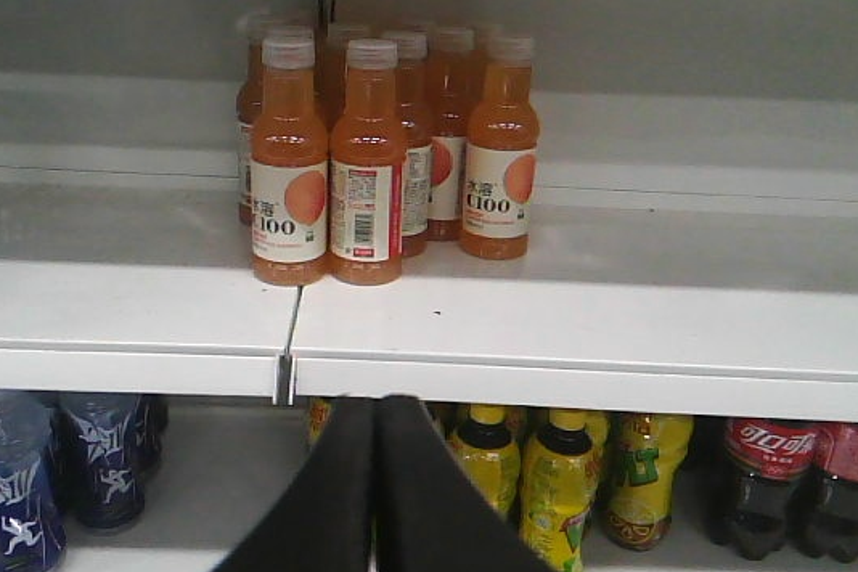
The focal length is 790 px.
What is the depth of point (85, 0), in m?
0.802
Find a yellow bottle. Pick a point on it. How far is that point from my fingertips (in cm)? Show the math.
Where the fingertips would meet: pixel (371, 455), depth ≈ 12.0 cm
Yellow bottle: pixel (559, 478), depth ≈ 68.2 cm
Forward = object depth - fingertip depth = 68.2 - 12.0 = 56.2 cm
Right of the fingertips ≈ 16.2 cm
Down from the fingertips ≈ 15.9 cm
Total distance = √(forward² + right² + down²) = √(56.2² + 16.2² + 15.9²) = 60.6 cm
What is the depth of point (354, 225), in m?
0.653
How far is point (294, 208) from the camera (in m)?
0.638
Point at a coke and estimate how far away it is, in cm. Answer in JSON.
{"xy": [767, 458], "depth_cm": 75.3}
